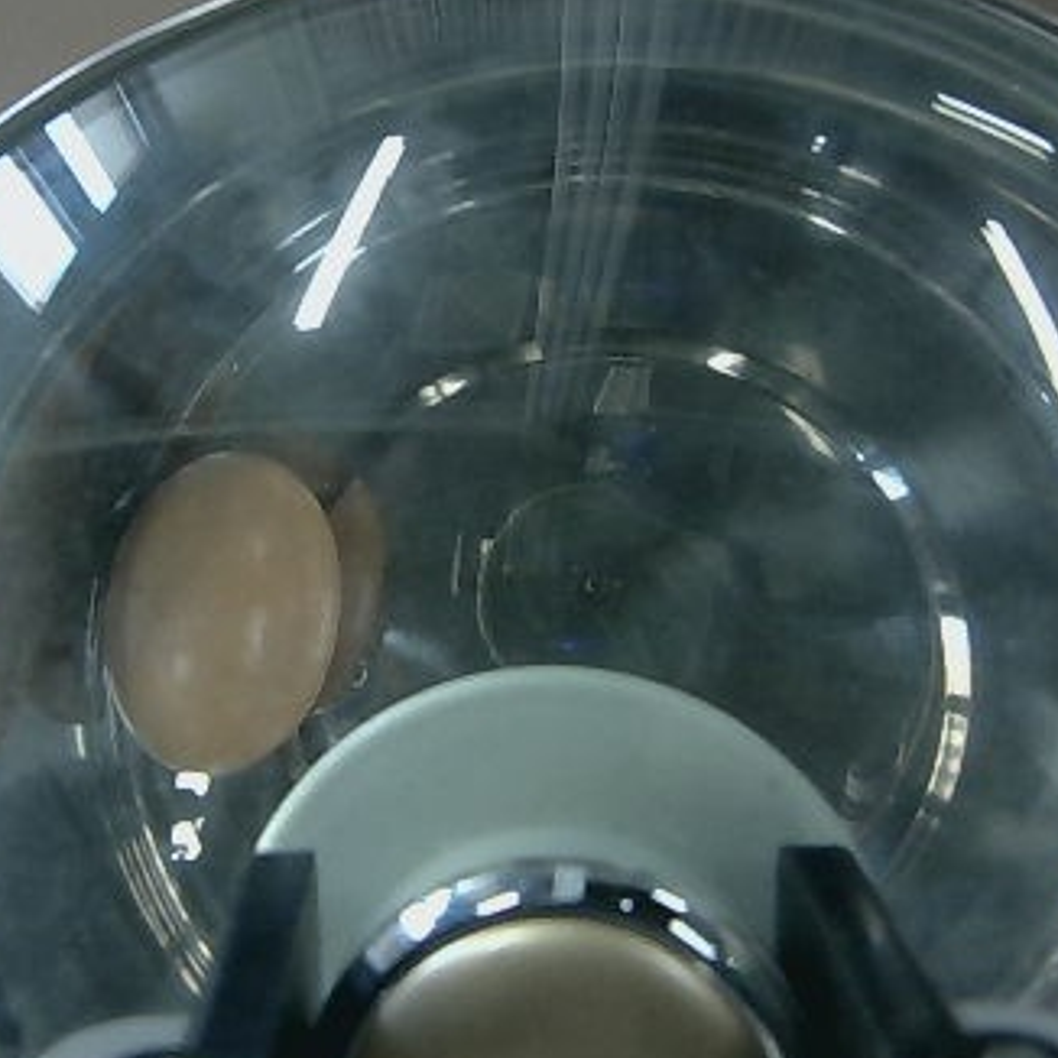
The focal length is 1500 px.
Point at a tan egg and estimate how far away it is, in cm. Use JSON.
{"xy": [222, 598], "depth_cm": 26.1}
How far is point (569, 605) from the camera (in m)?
0.282
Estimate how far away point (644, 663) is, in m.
0.280
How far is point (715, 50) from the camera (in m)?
0.221
